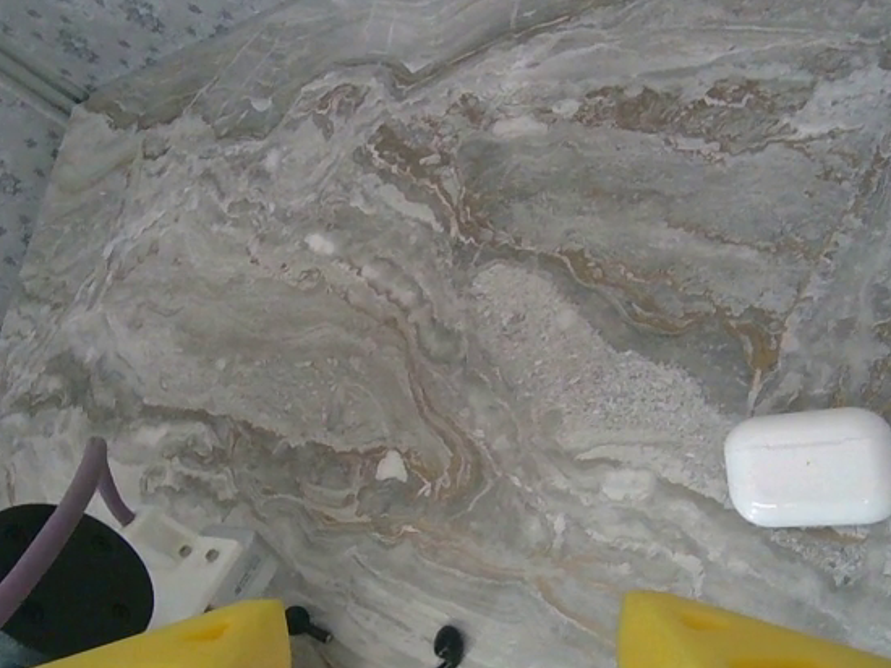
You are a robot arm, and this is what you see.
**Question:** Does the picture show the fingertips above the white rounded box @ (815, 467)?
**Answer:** No

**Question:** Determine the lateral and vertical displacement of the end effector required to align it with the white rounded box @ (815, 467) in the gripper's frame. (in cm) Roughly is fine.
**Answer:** Right: 14 cm and down: 6 cm

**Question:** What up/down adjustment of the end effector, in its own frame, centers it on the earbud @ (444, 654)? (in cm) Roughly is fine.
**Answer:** Down: 17 cm

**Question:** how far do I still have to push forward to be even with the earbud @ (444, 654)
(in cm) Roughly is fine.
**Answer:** Approximately 15 cm

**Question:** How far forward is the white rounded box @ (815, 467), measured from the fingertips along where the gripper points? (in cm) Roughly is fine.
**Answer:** Approximately 13 cm

